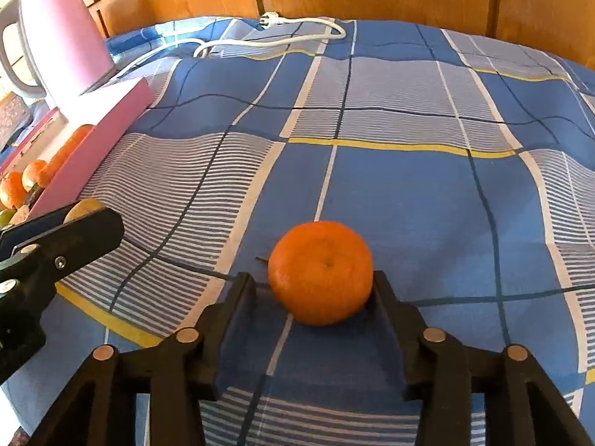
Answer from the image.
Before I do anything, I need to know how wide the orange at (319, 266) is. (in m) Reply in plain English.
The span of the orange at (319, 266) from edge to edge is 0.037 meters.
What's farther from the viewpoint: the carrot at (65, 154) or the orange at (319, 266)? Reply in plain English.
Of the carrot at (65, 154) and the orange at (319, 266), the one farther from the camera is the carrot.
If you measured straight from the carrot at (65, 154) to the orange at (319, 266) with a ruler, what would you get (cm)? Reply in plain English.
The straight-line distance between the carrot at (65, 154) and the orange at (319, 266) is 22.2 centimeters.
